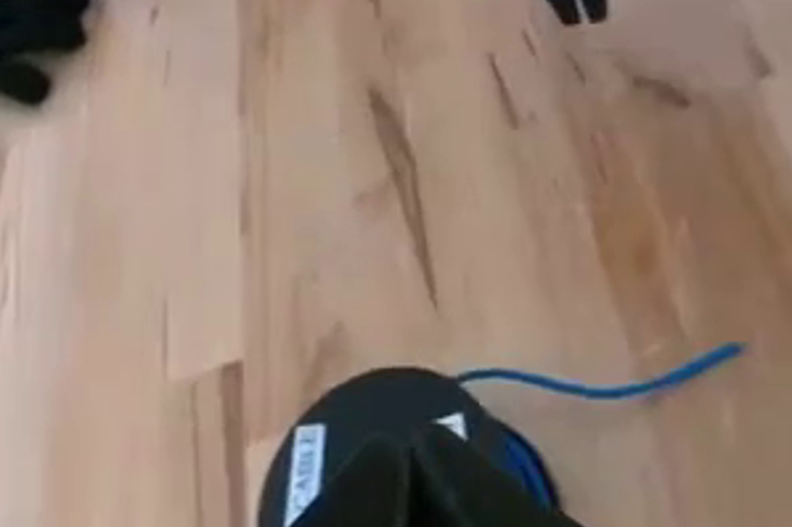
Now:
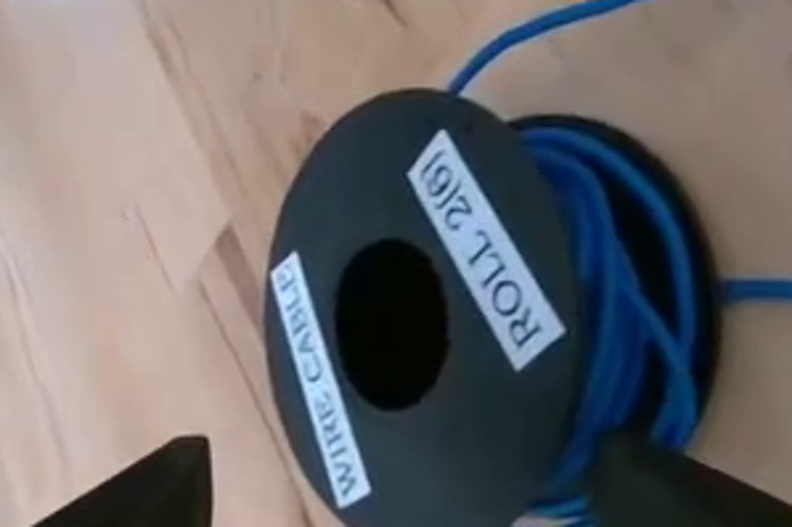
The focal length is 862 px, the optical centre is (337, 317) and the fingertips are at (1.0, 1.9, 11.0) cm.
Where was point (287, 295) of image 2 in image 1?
[304, 446]
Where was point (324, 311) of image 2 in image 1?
[330, 472]
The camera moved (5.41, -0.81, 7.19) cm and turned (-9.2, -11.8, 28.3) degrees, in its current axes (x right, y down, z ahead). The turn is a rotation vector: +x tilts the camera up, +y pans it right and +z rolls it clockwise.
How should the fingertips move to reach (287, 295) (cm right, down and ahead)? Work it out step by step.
In image 1: (304, 446)
Lens distortion: small
With the camera's turn undone = (304, 446) rotated by (9.2, 11.8, -28.3) degrees = (508, 270)
Disparity in x = 508 - 287 = 221 px
Pixels from centre = 508 - 337 = 171 px
Depth = (focal length * move right - pixels from centre * move ahead) / disparity = (862 * 5.41 - 171 * 7.19) / 221 = (4663.42 - 1229.49) / 221 = 3433.93 / 221 = 15.5 cm
Right of the camera = (x - centre x) * depth / focal length = (287 - 337) * 15.5 / 862 = -0.9 cm
Down from the camera = (y - centre y) * depth / focal length = (295 - 317) * 15.5 / 862 = -0.4 cm
From the fingertips = (right, down, depth) - fingertips = (-0.9, -0.4, 15.5) - (1.0, 1.9, 11.0) = (-1.9, -2.3, 4.5) cm
Between the fingers? no
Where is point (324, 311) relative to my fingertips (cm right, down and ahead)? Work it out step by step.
In image 1: (330, 472)
Lens distortion: small
With the camera's turn undone = (330, 472) rotated by (9.2, 11.8, -28.3) degrees = (544, 280)
Disparity in x = 544 - 324 = 220 px
Pixels from centre = 544 - 337 = 207 px
Depth = (focal length * move right - pixels from centre * move ahead) / disparity = (862 * 5.41 - 207 * 7.19) / 220 = (4663.42 - 1488.33) / 220 = 3175.09 / 220 = 14.4 cm
Right of the camera = (x - centre x) * depth / focal length = (324 - 337) * 14.4 / 862 = -0.2 cm
Down from the camera = (y - centre y) * depth / focal length = (311 - 317) * 14.4 / 862 = -0.1 cm
From the fingertips = (right, down, depth) - fingertips = (-0.2, -0.1, 14.4) - (1.0, 1.9, 11.0) = (-1.2, -2.0, 3.4) cm
Between the fingers? no
